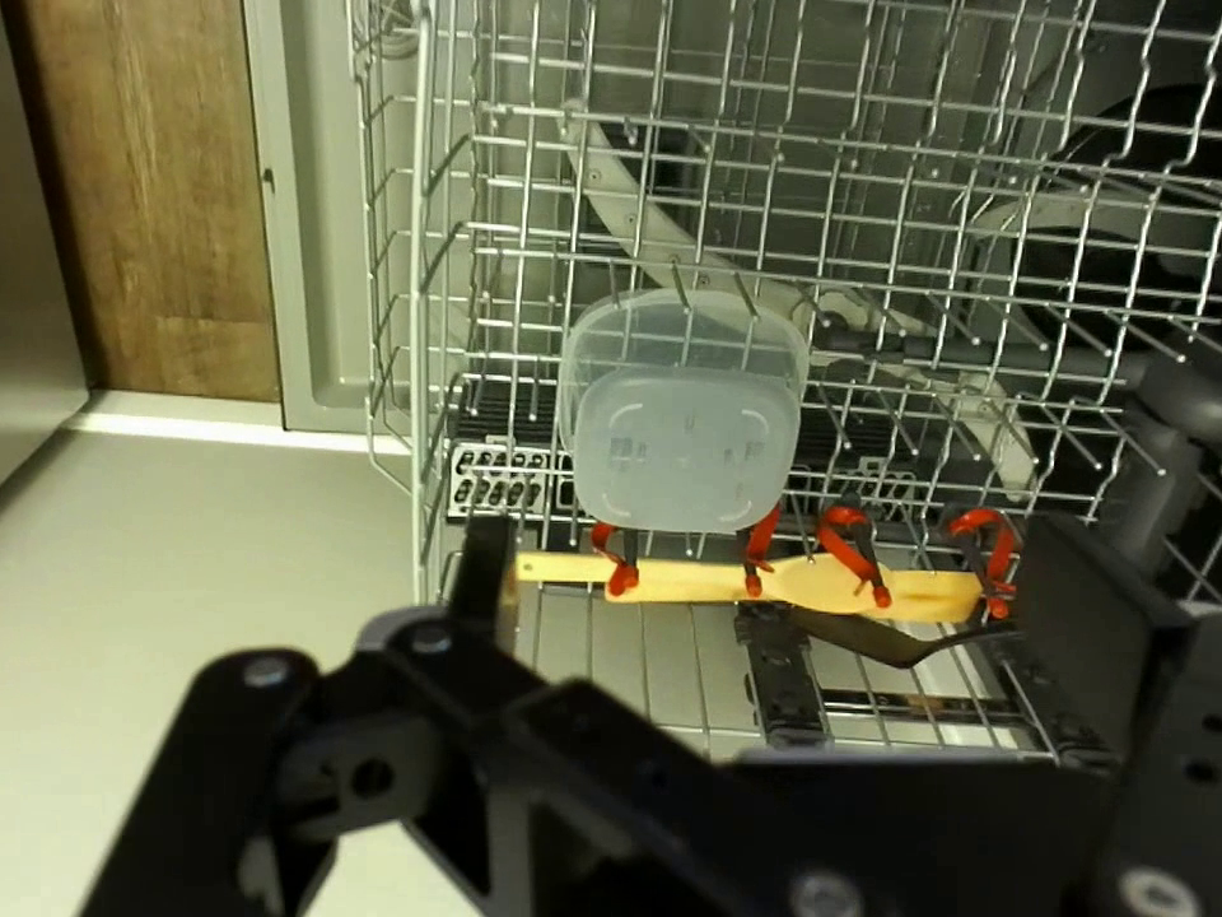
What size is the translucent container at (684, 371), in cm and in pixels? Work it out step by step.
Physical size ≈ 16.5 cm
Opposite edges: (557, 401), (798, 418)
Apparent size = √((798 - 557)² + (418 - 401)²) = 242 px
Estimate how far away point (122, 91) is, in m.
1.10
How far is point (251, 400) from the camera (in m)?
1.31
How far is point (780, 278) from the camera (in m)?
0.61
